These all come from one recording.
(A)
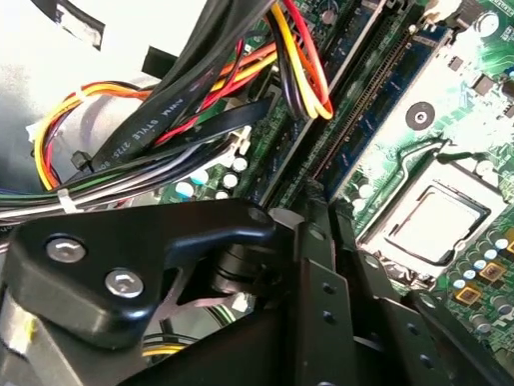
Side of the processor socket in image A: right.
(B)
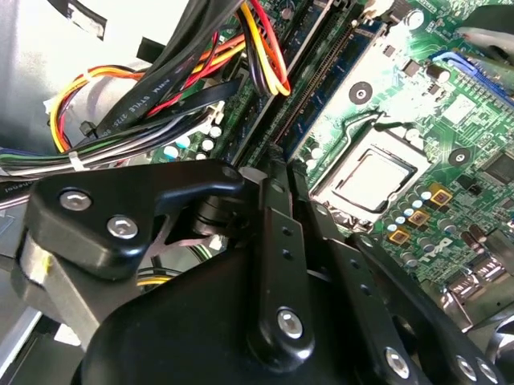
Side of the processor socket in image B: right.
